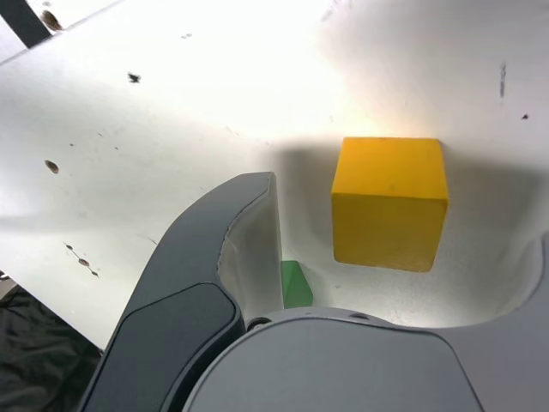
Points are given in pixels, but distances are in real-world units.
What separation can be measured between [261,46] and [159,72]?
0.05m

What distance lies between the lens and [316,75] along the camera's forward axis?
0.14 metres

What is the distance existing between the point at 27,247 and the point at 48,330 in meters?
0.51

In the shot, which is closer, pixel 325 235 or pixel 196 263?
pixel 196 263

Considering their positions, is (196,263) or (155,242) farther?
(155,242)

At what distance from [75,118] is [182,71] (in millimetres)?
81

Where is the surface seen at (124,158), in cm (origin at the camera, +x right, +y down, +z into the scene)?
(-8.8, -2.9, 20.0)

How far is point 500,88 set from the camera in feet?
0.40

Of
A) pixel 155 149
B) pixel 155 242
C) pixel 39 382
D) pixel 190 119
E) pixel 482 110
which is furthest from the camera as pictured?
pixel 39 382

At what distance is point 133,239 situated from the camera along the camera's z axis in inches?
10.13

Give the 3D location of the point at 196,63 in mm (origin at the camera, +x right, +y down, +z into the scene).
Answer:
(-33, -63, 147)

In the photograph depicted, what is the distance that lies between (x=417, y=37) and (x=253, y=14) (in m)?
0.06

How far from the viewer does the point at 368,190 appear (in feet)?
0.37

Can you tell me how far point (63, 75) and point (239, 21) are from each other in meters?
0.10

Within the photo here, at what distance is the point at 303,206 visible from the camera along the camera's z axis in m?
0.19

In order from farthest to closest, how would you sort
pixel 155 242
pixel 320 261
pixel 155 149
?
1. pixel 155 242
2. pixel 320 261
3. pixel 155 149

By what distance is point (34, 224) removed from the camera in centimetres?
28.7

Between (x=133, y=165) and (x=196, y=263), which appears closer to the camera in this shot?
(x=196, y=263)

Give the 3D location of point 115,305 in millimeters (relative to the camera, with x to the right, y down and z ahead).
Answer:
(-167, 105, 355)

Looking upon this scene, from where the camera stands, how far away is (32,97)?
18.8 centimetres

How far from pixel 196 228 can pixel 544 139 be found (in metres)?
0.14

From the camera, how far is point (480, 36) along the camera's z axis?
0.368ft

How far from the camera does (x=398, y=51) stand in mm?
122
